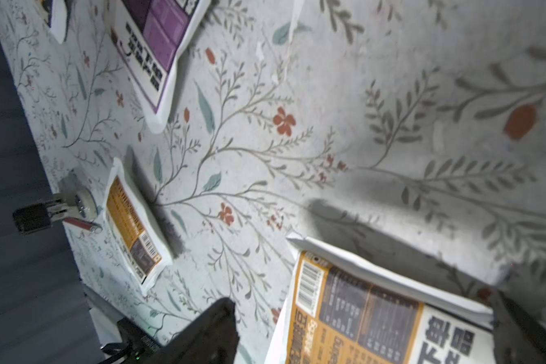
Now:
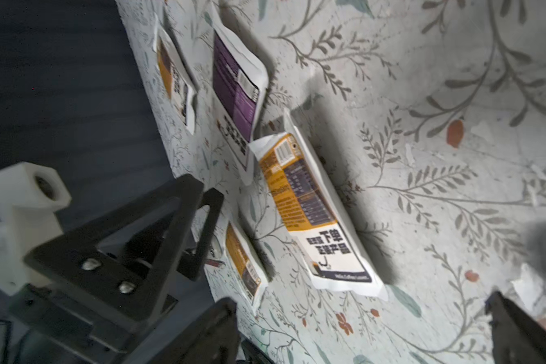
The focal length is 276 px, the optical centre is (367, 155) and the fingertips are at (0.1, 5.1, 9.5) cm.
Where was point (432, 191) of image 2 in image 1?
[460, 189]
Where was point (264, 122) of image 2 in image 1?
[198, 49]
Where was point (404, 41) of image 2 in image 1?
out of view
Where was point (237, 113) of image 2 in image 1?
[152, 24]
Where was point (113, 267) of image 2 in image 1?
out of view
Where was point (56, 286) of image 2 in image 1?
out of view
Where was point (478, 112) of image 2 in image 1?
out of view
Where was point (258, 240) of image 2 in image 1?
[162, 207]
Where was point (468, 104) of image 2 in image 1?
out of view
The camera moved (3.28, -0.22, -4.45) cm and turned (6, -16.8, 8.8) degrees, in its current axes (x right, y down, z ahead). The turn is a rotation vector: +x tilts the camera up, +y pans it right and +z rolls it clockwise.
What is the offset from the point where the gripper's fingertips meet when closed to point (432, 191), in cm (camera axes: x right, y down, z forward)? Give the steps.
Match in image 1: (460, 189)
Lens distortion: small
Corrected for the turn = (460, 189) rotated by (-6, 16.8, -8.8) degrees = (574, 203)
Shift in x = 574 − 432 = 142 px
Pixels from centre = 574 − 367 = 207 px
Depth = (focal length × move right − pixels from centre × move ahead) / shift = (276 × 3.28 − 207 × (-4.45)) / 142 = (905.28 − (-921.15)) / 142 = 1826.43 / 142 = 12.9 cm
Right of the camera = (x − centre x) × depth / focal length = (432 − 367) × 12.9 / 276 = 3.0 cm
Down from the camera = (y − centre y) × depth / focal length = (191 − 155) × 12.9 / 276 = 1.7 cm
Offset = (right, down, depth) − fingertips = (3.0, 1.7, 12.9) − (0.1, 5.1, 9.5) = (2.9, -3.4, 3.4) cm
Between the fingers? no
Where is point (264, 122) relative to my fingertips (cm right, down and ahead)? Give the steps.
Match in image 1: (198, 49)
Lens distortion: small
Corrected for the turn = (198, 49) rotated by (-6, 16.8, -8.8) degrees = (288, 109)
Shift in x = 288 − 264 = 24 px
Pixels from centre = 288 − 367 = -79 px
Depth = (focal length × move right − pixels from centre × move ahead) / shift = (276 × 3.28 − (-79) × (-4.45)) / 24 = (905.28 − 351.55) / 24 = 553.73 / 24 = 23.1 cm
Right of the camera ≈ -8.5 cm
Down from the camera ≈ -2.6 cm
Offset = (right, down, depth) − fingertips = (-8.5, -2.6, 23.1) − (0.1, 5.1, 9.5) = (-8.6, -7.7, 13.6) cm
Between the fingers? no
